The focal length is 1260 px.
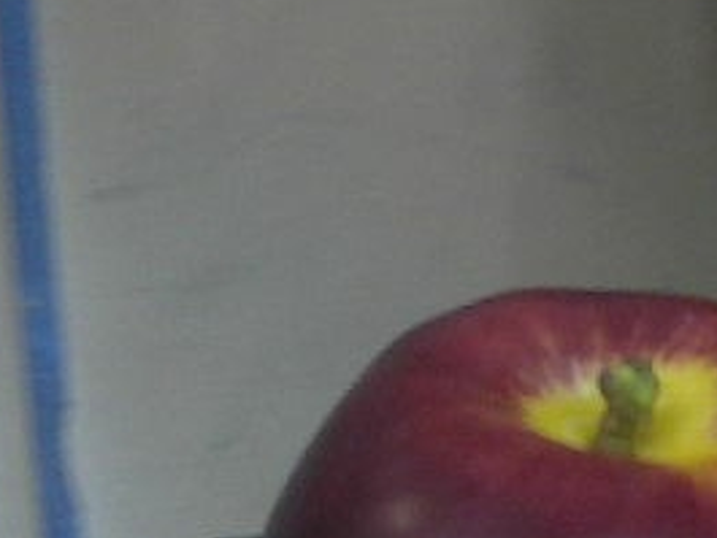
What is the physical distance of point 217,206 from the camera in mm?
304

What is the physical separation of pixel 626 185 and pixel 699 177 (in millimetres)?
18

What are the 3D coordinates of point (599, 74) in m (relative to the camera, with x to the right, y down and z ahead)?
(0.057, -0.046, 0.294)

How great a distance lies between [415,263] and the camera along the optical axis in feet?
1.002

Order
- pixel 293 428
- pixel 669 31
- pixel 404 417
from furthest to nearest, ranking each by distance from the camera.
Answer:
pixel 293 428 → pixel 669 31 → pixel 404 417

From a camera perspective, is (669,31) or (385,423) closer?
(385,423)

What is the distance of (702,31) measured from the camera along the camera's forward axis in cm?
29.1

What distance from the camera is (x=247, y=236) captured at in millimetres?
305

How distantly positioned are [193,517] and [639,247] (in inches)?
5.01

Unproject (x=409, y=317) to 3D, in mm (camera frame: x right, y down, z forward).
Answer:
(13, 12, 308)

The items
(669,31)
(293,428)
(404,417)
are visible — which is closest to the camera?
(404,417)

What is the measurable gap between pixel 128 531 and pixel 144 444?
0.073 feet

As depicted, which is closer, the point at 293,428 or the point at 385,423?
the point at 385,423

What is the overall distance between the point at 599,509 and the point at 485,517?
12mm

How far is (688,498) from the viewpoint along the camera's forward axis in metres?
0.129

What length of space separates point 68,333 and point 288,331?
52mm

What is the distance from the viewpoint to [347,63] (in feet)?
0.970

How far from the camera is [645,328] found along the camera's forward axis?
6.07 inches

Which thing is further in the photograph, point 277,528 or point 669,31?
point 669,31

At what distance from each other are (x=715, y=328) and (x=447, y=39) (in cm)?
15.4

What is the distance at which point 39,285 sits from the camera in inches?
12.19

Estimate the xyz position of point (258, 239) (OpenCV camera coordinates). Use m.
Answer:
(-0.024, -0.007, 0.305)

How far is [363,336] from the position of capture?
310 millimetres
